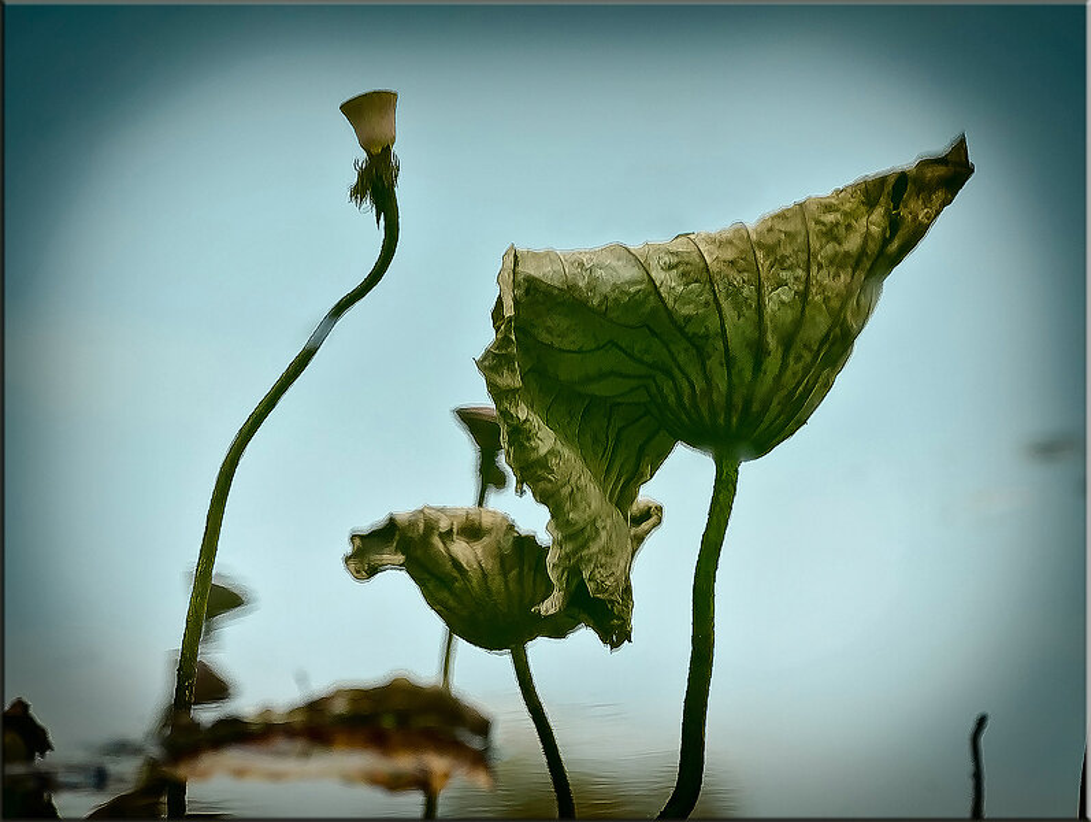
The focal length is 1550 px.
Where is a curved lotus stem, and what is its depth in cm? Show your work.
Location: (248, 432)
Endpoints: (177, 711), (390, 152)
Apparent span = √((390 - 177)² + (711 - 152)²) = 598 px
True span ≈ 38.3 cm
Depth = focal length · true span / apparent span = 1550 · 38.3 / 598 = 99.3 cm
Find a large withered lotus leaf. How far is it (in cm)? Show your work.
Location: (687, 351)
Endpoints: (515, 474), (963, 150)
Apparent span = √((963 - 515)² + (474 - 150)²) = 553 px
True span ≈ 34.7 cm
Depth = focal length · true span / apparent span = 1550 · 34.7 / 553 = 97.3 cm
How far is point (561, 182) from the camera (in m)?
1.063
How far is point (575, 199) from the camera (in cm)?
106.2
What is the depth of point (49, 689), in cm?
100.2
